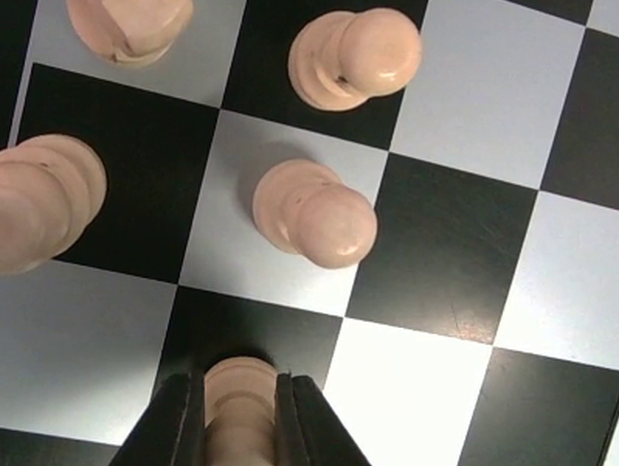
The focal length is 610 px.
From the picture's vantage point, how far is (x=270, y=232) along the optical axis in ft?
0.333

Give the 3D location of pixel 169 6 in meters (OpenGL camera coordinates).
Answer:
(-0.015, 0.025, -0.063)

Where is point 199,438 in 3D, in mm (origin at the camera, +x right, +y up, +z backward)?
(-15, -27, -80)

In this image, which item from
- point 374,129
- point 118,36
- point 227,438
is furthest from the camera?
point 374,129

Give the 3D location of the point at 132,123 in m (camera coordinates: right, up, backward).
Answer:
(-0.030, 0.018, -0.098)

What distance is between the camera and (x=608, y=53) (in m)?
0.119

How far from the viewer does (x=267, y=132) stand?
105 mm

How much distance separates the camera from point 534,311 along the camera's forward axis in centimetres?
12.6

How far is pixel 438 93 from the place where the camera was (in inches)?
4.40

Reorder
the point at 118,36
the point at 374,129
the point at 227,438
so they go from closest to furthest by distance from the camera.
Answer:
the point at 118,36
the point at 227,438
the point at 374,129

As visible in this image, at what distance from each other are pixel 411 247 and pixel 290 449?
5.5 cm

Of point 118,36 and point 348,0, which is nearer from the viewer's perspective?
point 118,36

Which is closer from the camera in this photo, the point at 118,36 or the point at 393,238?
the point at 118,36

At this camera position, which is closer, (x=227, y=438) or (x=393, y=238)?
(x=227, y=438)

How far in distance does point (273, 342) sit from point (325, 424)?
0.038 metres

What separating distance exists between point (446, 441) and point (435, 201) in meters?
0.048

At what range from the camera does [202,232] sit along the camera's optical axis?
105 mm

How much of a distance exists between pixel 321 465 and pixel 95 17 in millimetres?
56

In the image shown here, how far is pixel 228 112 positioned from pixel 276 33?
0.62 inches

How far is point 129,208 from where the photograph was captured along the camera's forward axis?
101 mm

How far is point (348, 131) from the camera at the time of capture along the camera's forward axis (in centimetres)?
10.9

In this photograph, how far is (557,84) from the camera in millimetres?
118

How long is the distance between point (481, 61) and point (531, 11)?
13mm
